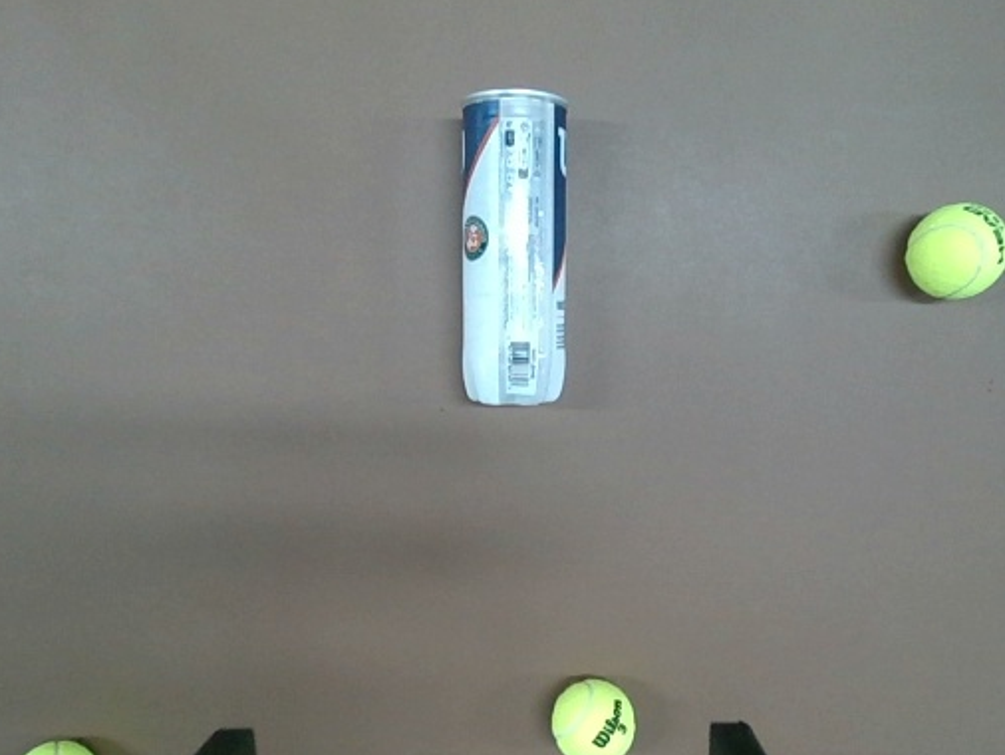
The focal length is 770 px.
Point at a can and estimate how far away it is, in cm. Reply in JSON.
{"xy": [515, 126], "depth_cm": 50.6}
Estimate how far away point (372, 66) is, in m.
0.564
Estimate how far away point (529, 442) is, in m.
0.619
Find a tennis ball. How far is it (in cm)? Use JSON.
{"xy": [960, 245], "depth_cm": 53.1}
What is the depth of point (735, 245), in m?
0.586
